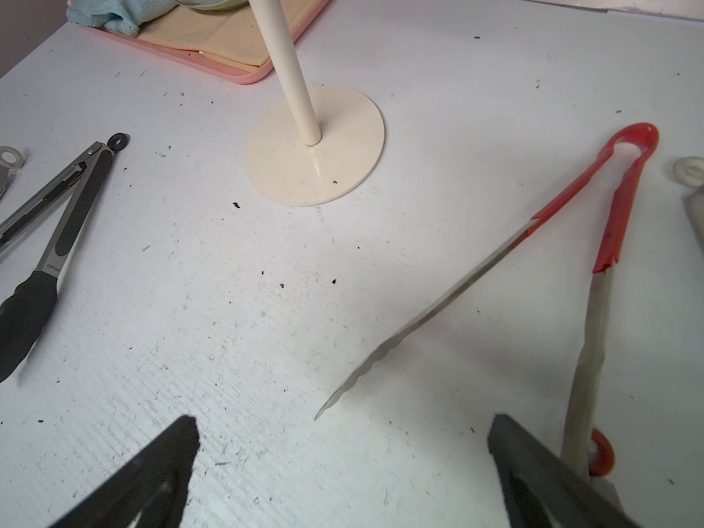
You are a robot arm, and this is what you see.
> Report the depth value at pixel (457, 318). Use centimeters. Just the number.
21.3
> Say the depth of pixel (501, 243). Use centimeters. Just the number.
22.9
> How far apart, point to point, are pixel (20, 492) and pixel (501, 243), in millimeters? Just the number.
389
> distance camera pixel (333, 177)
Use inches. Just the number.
10.5
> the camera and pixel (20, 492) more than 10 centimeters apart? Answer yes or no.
Yes
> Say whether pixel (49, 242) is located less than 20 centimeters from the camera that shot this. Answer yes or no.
No
